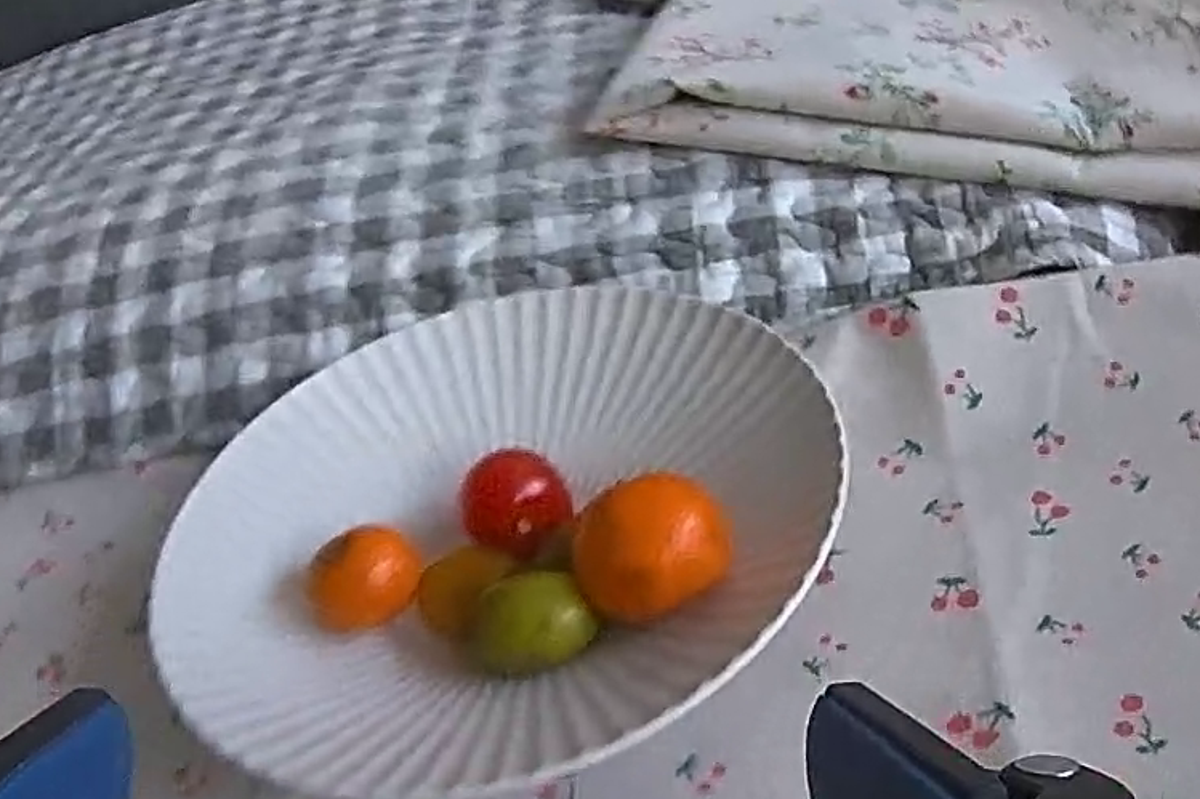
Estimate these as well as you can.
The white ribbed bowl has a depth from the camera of 404 millimeters.
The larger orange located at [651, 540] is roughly 43 millimeters across.
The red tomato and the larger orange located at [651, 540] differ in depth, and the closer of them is the larger orange.
